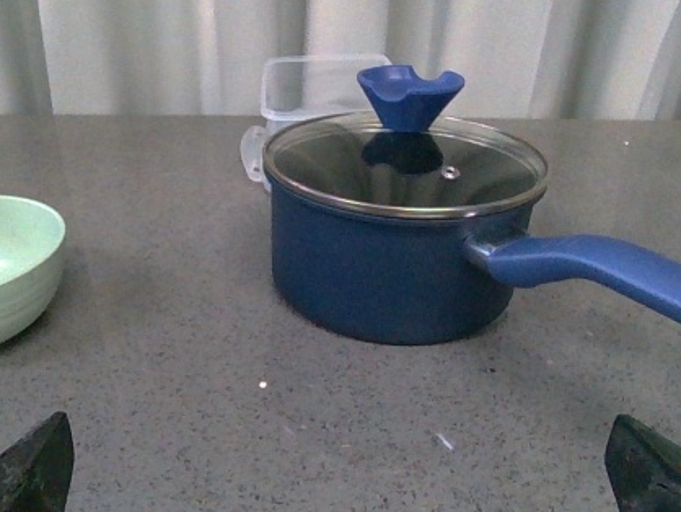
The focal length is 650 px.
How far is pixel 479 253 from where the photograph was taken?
34.2 centimetres

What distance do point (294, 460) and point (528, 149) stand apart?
0.24m

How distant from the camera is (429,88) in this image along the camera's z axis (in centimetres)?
36.7

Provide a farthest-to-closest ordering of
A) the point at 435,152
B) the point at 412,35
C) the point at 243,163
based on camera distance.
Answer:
the point at 412,35 → the point at 243,163 → the point at 435,152

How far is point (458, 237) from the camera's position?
0.35 metres

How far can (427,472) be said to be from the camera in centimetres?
29.8

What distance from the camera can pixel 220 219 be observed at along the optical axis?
1.714 feet

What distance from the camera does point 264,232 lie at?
19.98 inches

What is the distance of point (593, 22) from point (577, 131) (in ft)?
0.45

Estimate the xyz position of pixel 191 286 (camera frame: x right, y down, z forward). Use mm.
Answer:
(-101, 20, 430)

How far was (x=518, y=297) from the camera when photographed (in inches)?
17.22

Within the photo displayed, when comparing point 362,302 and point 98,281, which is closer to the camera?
point 362,302

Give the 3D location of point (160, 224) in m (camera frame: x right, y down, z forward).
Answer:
(-0.145, -0.026, 0.512)

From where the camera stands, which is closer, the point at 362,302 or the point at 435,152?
the point at 362,302

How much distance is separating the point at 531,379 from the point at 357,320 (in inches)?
3.94

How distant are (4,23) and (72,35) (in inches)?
3.54

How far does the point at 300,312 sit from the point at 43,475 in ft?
1.07

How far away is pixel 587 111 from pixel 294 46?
14.65 inches

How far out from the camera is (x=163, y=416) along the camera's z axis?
0.32 metres

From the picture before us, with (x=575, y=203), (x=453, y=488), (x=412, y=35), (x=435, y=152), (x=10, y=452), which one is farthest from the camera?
(x=412, y=35)

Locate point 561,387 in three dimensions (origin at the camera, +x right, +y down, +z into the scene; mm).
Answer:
(118, 71, 359)

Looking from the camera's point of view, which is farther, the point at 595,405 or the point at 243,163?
the point at 243,163

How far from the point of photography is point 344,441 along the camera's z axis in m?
0.31
